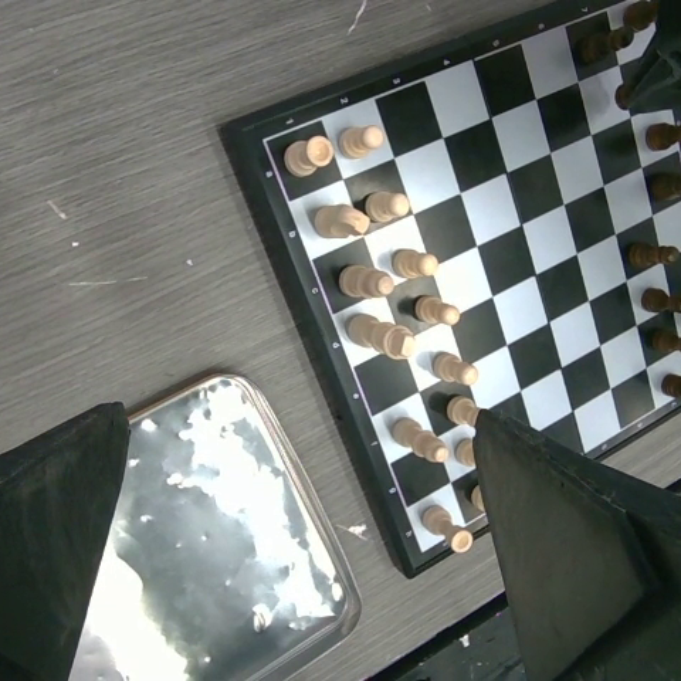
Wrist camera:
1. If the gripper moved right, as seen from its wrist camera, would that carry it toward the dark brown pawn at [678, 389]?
Yes.
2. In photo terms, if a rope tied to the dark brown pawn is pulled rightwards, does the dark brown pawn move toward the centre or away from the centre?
Away from the centre.
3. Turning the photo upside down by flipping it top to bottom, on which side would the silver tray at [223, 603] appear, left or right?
Left.
